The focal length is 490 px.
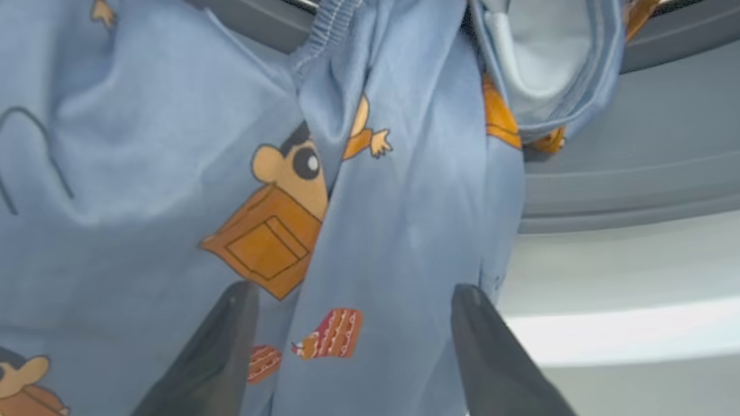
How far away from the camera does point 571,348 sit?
0.218m

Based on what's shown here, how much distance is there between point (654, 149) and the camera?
0.502 ft

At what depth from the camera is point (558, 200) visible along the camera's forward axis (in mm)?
159

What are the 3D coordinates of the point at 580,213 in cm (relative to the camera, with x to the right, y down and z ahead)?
(6.8, 0.2, 15.9)

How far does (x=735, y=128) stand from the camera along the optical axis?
0.141 metres

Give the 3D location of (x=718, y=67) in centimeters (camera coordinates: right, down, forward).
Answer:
(10.8, -4.4, 15.1)

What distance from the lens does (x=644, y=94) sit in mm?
164

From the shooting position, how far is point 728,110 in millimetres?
144

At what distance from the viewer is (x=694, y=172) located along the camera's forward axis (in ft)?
0.471

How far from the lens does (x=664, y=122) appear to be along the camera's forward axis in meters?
0.156

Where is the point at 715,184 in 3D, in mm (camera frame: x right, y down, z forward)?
(100, -7, 140)

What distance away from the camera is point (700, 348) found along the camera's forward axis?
19.9cm
